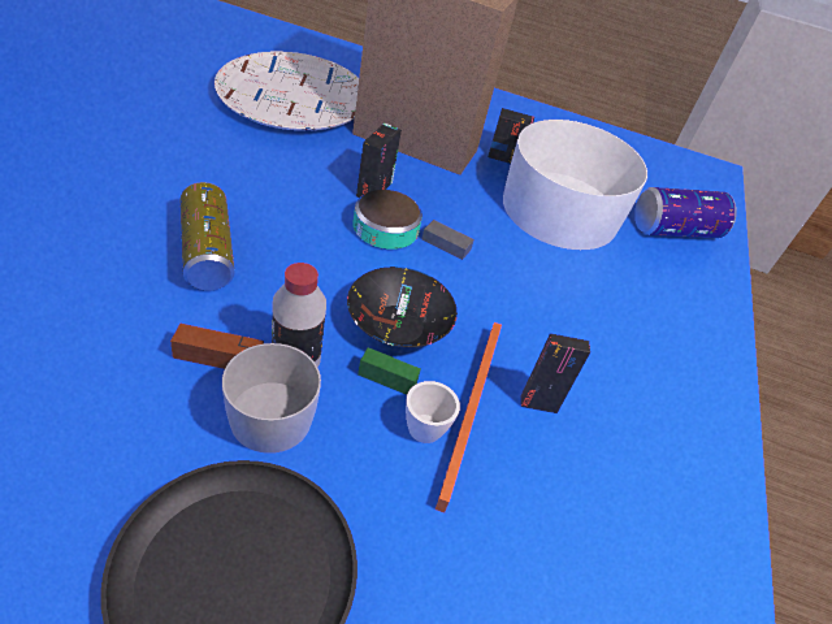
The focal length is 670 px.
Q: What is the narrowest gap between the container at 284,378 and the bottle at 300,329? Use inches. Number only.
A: 0.4
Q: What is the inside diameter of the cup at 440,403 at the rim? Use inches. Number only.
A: 1.7
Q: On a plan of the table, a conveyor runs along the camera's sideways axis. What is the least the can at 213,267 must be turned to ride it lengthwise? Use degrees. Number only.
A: 75
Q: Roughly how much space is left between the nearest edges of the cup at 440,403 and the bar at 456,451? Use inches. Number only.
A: 0.4
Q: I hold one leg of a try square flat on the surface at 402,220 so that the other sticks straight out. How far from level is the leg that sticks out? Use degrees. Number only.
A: 89
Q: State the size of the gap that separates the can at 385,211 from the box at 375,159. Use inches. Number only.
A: 0.4
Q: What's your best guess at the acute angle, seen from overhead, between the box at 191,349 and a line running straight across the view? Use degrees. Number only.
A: 7
